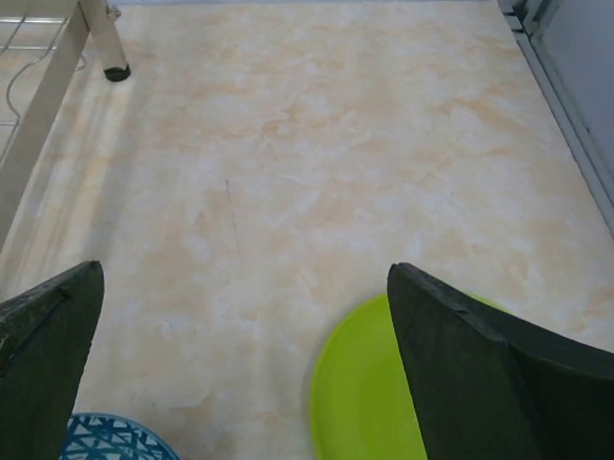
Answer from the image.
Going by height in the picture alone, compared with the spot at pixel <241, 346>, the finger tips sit higher.
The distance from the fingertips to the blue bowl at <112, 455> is 15cm.
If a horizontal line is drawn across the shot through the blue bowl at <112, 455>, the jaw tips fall above it.
